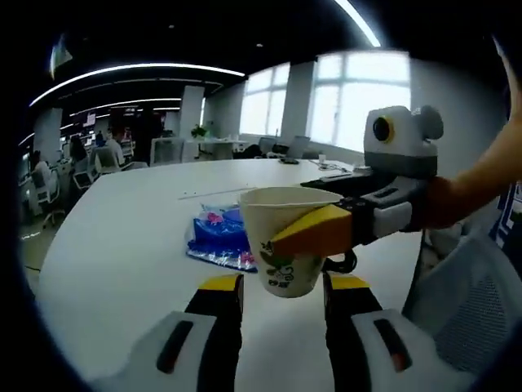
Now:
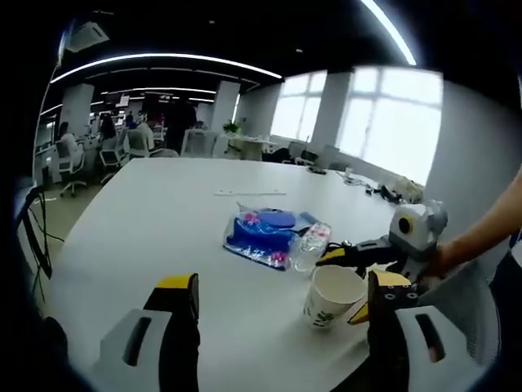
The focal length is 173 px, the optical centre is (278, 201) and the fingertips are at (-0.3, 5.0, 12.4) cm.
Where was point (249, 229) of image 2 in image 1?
[213, 229]
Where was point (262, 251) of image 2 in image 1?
[229, 252]
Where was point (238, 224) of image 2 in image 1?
[198, 226]
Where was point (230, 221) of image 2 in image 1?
[190, 224]
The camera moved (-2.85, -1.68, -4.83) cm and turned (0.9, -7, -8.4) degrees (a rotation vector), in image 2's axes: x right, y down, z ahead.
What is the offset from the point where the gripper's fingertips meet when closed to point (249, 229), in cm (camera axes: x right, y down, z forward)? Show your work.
Same point in image 1: (213, 229)
Lens distortion: too large to triangulate
Estimated depth ≈ 34.9 cm
Right of the camera = (x − centre x) × depth / focal length = (249 − 278) × 34.9 / 173 = -5.9 cm
Down from the camera = (y − centre y) × depth / focal length = (229 − 201) × 34.9 / 173 = 5.6 cm
From the fingertips = (right, down, depth) − fingertips = (-5.9, 5.6, 34.9) − (-0.3, 5.0, 12.4) = (-5.6, 0.6, 22.5) cm
Is that point where the fingertips would close? no
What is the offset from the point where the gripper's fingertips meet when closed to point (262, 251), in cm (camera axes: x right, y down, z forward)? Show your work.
Same point in image 1: (229, 252)
Lens distortion: too large to triangulate
Estimated depth ≈ 32.9 cm
Right of the camera ≈ -3.2 cm
Down from the camera ≈ 9.7 cm
From the fingertips = (right, down, depth) − fingertips = (-3.2, 9.7, 32.9) − (-0.3, 5.0, 12.4) = (-2.9, 4.7, 20.5) cm
Is that point where the fingertips would close? no
